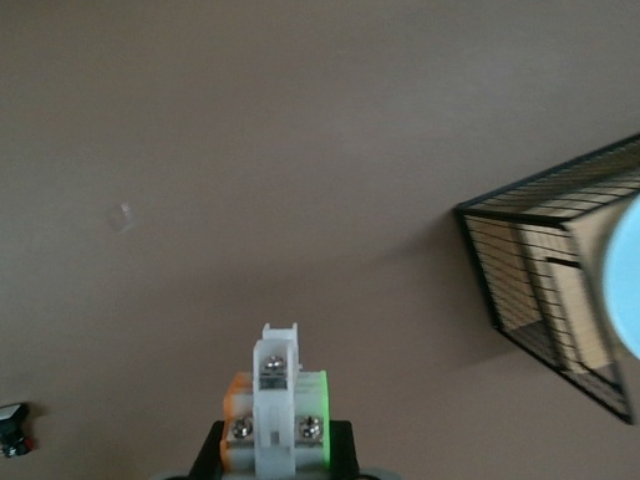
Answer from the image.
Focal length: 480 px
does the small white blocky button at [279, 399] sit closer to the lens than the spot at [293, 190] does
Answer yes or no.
yes

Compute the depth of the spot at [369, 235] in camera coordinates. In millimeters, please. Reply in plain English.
The depth is 557 mm.

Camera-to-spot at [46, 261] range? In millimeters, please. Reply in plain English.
Estimated at 552 mm.

